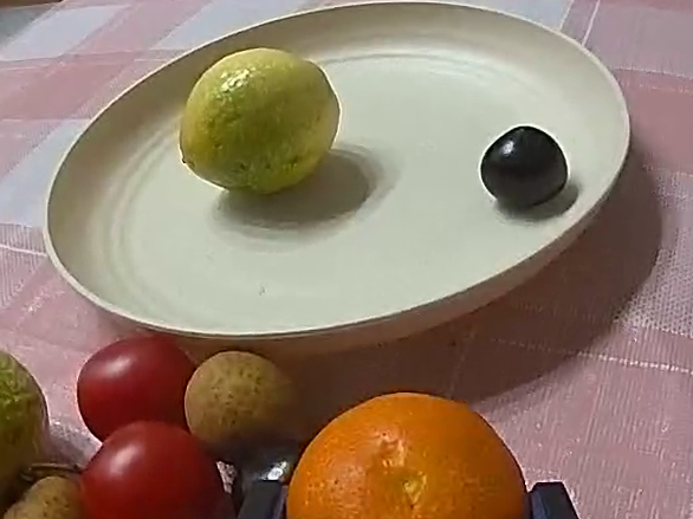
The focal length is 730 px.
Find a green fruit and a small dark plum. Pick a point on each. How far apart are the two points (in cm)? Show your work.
Green fruit: at (264, 110), depth ≈ 21.2 cm
Small dark plum: at (526, 169), depth ≈ 21.1 cm
Difference across the image ≈ 8.2 cm
Depth difference = 21.2 − 21.1 = 0.1 cm
Distance = √(difference across the image² + depth difference²) = √(8.2² + 0.1²) = 8.2 cm
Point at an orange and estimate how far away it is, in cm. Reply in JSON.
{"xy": [408, 505], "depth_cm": 10.4}
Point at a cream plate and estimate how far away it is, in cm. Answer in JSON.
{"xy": [388, 244], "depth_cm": 22.0}
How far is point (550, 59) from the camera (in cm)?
25.5
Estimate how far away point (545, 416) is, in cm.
17.5
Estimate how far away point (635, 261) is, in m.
0.207
